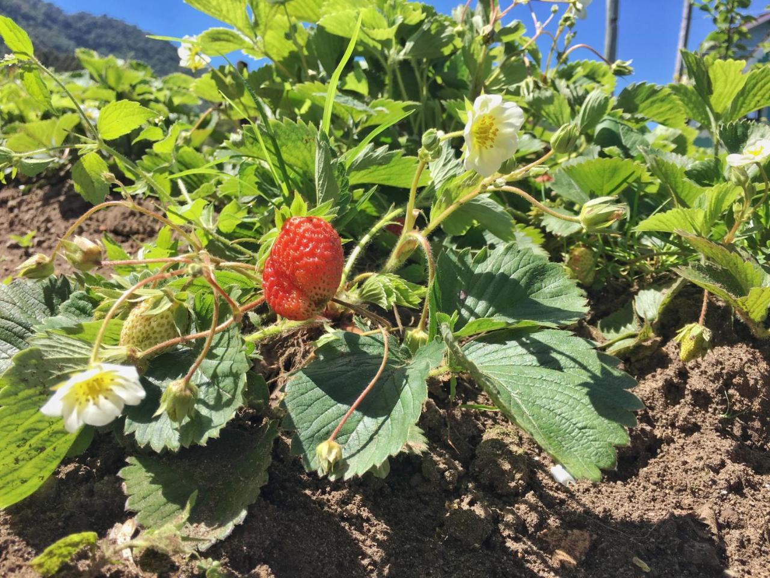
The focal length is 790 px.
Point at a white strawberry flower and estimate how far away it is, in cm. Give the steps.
Pixel: (95, 395)
Endpoints: (44, 414), (139, 379)
Size in pixels = sqrt((139 - 44)^2 + (414 - 379)^2) = 101 px
True size ≈ 2.8 cm
Depth = focal length * true size / size in pixels = 790 * 2.8 / 101 = 21.9 cm
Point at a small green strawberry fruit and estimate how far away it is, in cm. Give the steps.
Pixel: (151, 325)
Endpoints: (120, 341), (184, 310)
Size in pixels = sqrt((184 - 120)^2 + (341 - 310)^2) = 71 px
True size ≈ 2.4 cm
Depth = focal length * true size / size in pixels = 790 * 2.4 / 71 = 26.7 cm
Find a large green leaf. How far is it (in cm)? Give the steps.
Pixel: (556, 393)
Endpoints: (445, 325), (627, 442)
Size in pixels = sqrt((627 - 445)^2 + (442 - 325)^2) = 216 px
True size ≈ 7.0 cm
Depth = focal length * true size / size in pixels = 790 * 7.0 / 216 = 25.6 cm
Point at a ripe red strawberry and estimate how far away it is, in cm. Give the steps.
Pixel: (302, 268)
Endpoints: (289, 318), (317, 217)
Size in pixels = sqrt((317 - 289)^2 + (318 - 217)^2) = 105 px
True size ≈ 3.6 cm
Depth = focal length * true size / size in pixels = 790 * 3.6 / 105 = 27.1 cm
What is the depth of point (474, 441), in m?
0.303
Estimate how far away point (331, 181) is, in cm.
30.2
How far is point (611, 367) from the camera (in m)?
0.267
